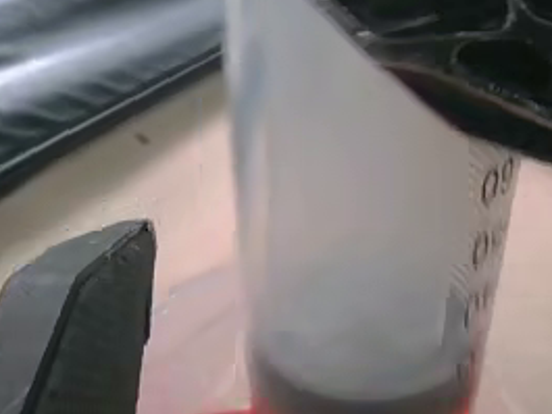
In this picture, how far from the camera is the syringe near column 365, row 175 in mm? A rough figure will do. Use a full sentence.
In this image, the depth of the syringe near column 365, row 175 is roughly 98 millimeters.
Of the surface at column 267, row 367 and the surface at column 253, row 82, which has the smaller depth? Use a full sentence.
The surface at column 267, row 367 and the surface at column 253, row 82 differ in depth, and the closer of them is the surface at column 253, row 82.
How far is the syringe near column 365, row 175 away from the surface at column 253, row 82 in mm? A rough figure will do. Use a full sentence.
The 3D distance between the syringe near column 365, row 175 and the surface at column 253, row 82 comes to 18 millimeters.
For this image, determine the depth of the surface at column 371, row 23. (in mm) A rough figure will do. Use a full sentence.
The image puts the surface at column 371, row 23 at a depth of 78 millimeters.
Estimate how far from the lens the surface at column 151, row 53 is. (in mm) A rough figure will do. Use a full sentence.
As far as I can tell, the surface at column 151, row 53 is 380 millimeters from the camera.
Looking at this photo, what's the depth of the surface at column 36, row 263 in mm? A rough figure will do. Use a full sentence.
The camera's distance to the surface at column 36, row 263 comes out to 84 millimeters.
